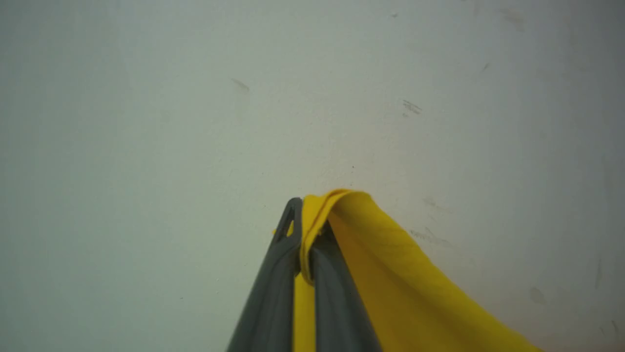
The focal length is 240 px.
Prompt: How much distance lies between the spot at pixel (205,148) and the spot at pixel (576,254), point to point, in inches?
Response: about 11.8 inches

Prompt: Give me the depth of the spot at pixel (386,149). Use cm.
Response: about 18.8 centimeters

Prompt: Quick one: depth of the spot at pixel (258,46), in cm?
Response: about 19.2 centimeters

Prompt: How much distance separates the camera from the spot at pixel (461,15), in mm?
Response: about 197 millimeters

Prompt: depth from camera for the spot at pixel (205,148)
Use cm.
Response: about 18.5 centimeters

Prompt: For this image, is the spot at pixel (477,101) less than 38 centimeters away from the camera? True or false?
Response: true

